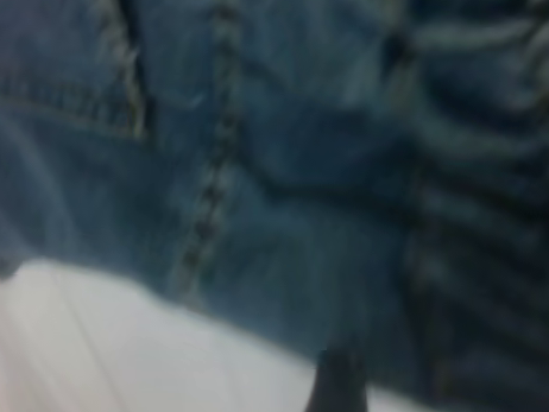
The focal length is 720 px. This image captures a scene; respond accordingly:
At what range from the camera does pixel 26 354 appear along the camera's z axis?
36.6 centimetres

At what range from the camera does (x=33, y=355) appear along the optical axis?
0.36m

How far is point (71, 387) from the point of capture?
0.35 meters

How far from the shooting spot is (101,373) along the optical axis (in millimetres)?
324
